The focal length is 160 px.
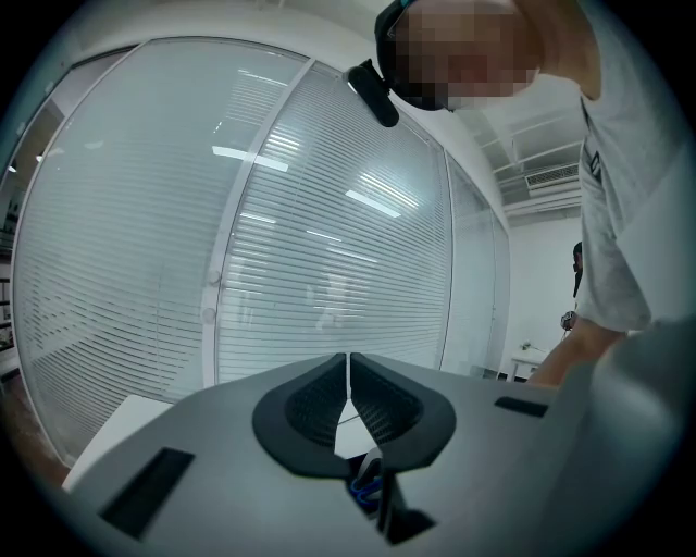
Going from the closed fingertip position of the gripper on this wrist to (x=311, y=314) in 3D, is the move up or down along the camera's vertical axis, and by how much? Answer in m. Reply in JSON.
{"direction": "down", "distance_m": 0.068}

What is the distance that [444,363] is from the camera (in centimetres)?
86.9

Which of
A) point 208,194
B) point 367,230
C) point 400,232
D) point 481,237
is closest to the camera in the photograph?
point 208,194

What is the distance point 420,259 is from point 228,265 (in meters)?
0.774

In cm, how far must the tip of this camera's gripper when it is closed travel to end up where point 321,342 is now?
45.4

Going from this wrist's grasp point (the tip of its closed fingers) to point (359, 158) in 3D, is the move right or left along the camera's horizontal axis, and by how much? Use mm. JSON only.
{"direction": "right", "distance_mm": 37}

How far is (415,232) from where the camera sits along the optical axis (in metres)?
0.754

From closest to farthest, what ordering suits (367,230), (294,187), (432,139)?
(294,187) < (367,230) < (432,139)

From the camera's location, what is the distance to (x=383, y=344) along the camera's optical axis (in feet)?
2.116

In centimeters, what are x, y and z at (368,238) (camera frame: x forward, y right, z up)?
(61.6, 7.4, 14.7)

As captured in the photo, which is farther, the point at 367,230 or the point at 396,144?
the point at 396,144

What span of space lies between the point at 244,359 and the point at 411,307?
688 mm

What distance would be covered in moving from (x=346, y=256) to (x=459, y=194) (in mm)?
1122

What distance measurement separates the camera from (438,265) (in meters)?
0.844

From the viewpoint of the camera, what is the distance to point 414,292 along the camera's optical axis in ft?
2.427

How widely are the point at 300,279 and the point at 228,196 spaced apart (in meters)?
0.323

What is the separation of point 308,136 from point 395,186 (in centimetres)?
43.4

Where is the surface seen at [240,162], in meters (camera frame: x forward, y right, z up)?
(0.381, -0.324, 0.344)

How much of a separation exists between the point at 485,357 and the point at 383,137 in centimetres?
218.8

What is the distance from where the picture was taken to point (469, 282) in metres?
1.039

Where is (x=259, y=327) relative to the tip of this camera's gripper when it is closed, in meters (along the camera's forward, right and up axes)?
(0.321, -0.267, -0.095)

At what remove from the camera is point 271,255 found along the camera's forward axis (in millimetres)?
450

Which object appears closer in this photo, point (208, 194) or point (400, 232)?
point (208, 194)

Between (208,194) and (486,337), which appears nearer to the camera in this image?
(208,194)

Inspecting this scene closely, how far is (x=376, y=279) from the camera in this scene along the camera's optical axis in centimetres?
63.2

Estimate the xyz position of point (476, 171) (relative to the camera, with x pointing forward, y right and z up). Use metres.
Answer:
(1.371, 1.439, 1.188)

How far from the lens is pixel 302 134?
1.582ft
